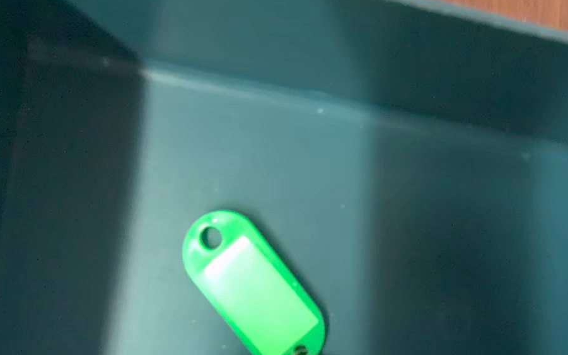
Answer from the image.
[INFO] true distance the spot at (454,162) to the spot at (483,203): 2 cm.
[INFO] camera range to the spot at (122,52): 13 cm.
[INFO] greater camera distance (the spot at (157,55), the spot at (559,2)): The spot at (559,2).
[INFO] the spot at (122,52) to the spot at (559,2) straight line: 30 cm.
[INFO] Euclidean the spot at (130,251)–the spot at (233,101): 6 cm.
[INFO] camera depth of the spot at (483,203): 17 cm.
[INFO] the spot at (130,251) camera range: 13 cm.
